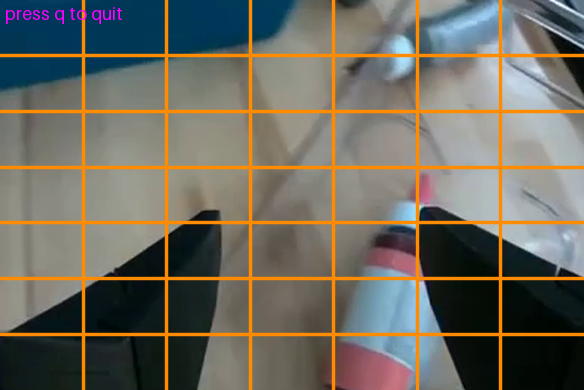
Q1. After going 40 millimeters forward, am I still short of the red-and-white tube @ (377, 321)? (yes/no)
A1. Yes

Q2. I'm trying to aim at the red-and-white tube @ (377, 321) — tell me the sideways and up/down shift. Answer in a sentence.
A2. Pointing the fingers straight at the red-and-white tube @ (377, 321) calls for a shift of 28 millimeters to the right and 83 millimeters down.

